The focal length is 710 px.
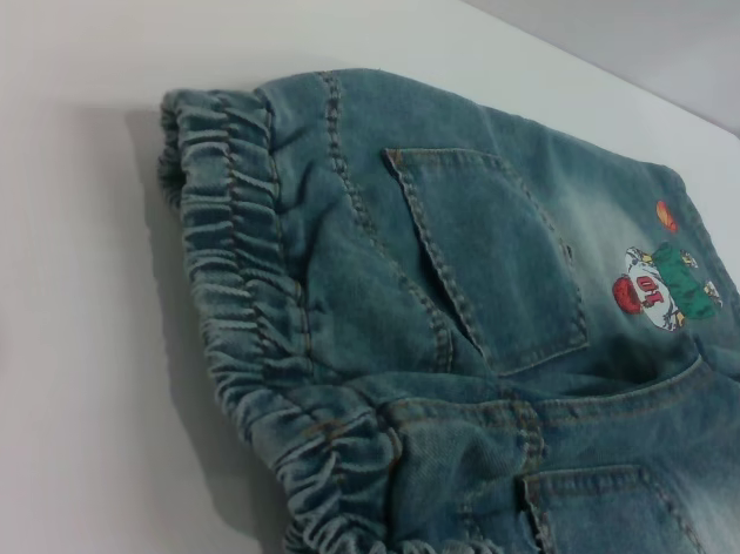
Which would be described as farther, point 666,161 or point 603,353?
point 666,161

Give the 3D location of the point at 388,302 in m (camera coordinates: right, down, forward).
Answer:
(0.008, 0.011, 0.306)

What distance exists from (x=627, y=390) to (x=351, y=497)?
188mm

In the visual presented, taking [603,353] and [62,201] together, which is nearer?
[62,201]

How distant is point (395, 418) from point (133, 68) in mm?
183

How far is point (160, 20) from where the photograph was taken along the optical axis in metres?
0.327

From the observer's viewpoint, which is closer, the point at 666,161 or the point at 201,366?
the point at 201,366

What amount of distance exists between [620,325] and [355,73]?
25.3cm

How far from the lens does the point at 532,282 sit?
42.9 cm

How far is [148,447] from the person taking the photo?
0.783 feet

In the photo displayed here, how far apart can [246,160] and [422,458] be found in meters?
0.135

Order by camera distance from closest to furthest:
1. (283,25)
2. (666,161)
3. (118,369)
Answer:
(118,369), (283,25), (666,161)

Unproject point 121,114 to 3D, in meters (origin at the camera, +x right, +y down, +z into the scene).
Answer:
(-0.100, -0.066, 0.291)

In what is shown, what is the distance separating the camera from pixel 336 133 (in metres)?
0.350

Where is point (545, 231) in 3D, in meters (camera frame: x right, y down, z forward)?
(0.112, -0.029, 0.458)

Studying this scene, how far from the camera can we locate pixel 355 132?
0.363m

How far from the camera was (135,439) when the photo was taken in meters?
0.237

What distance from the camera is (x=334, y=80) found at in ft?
1.165

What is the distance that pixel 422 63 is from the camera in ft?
1.535

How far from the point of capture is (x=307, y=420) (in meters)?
0.254

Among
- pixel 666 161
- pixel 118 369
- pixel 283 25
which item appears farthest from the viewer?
pixel 666 161

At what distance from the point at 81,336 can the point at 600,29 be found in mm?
505

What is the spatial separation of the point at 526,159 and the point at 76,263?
0.329 m
